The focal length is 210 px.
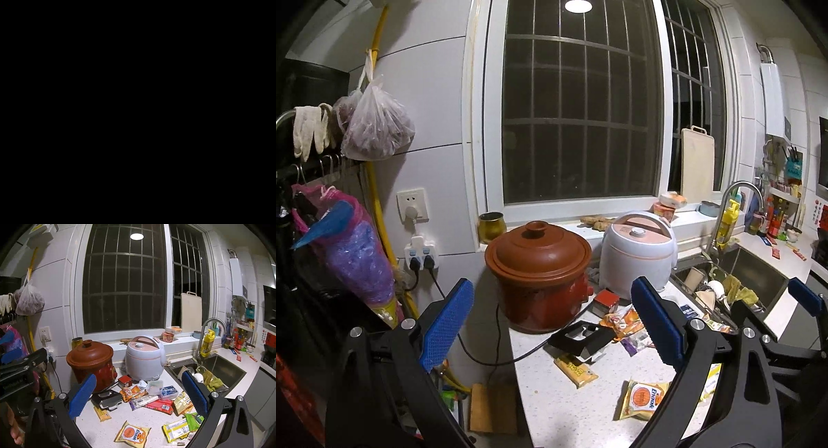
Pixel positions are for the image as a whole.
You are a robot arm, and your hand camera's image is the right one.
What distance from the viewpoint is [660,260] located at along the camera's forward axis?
1.502 feet

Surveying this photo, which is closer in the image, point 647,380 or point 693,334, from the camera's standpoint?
point 693,334

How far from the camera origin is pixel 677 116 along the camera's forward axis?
865 mm

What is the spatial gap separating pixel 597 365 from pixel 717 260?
713mm

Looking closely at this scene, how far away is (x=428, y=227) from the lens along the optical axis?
50.3 centimetres

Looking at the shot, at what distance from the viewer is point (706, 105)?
0.878 metres

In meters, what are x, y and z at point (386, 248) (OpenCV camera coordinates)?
(-0.443, 0.062, 0.439)

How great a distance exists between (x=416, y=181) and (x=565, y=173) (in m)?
0.475

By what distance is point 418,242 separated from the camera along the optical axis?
18.84 inches

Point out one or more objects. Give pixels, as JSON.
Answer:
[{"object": "Enaak packet", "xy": [643, 400]}]

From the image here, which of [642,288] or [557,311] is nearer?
[642,288]

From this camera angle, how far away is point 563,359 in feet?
1.218

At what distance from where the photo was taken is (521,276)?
0.375m

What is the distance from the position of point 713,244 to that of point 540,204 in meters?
0.727

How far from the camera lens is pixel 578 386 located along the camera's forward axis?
313 millimetres

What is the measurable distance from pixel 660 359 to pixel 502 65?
84.3cm

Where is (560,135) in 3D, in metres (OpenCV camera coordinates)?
(0.025, -0.299, 0.663)

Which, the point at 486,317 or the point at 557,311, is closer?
the point at 557,311
